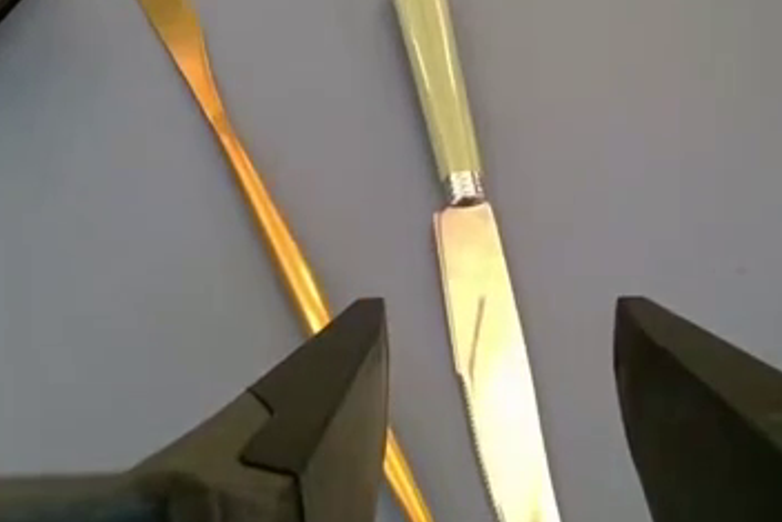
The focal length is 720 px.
Operator: A stop to keep the shiny gold-toned knife at pixel column 172, row 14 from being dragged toward the gripper should go on which side of the shiny gold-toned knife at pixel column 172, row 14, right or left, in the camera's view?
Robot: right
Operator: To grab the shiny gold-toned knife at pixel column 172, row 14, should the operator jog the gripper to the left or right, as seen in the camera image?
Robot: left
Operator: If you pan a magnifier upward starting at the photo's bottom edge, which of the shiny gold-toned knife at pixel column 172, row 14 or the green-handled knife at pixel column 483, row 320 does it pass over first?
Robot: the green-handled knife
